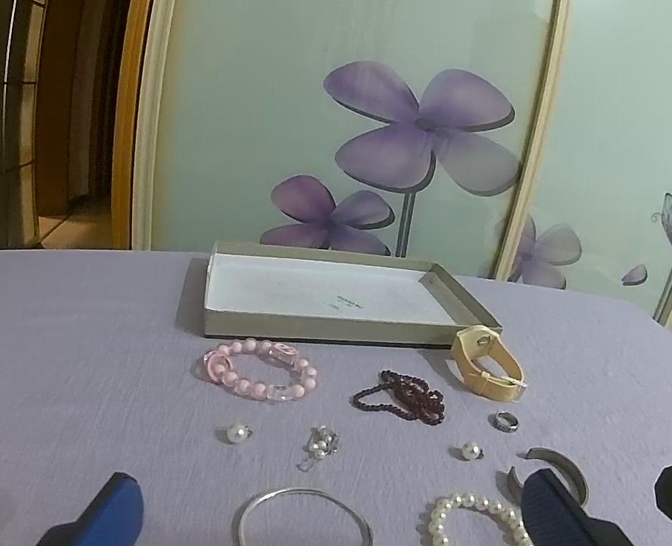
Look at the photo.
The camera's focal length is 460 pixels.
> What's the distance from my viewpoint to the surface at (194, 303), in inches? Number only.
17.7
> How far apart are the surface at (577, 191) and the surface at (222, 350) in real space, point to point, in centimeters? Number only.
106.9
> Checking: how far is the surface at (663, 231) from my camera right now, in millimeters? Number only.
1210
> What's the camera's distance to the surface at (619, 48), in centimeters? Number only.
93.5
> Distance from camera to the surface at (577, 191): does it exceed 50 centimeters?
Yes.
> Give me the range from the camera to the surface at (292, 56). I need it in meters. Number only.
0.814
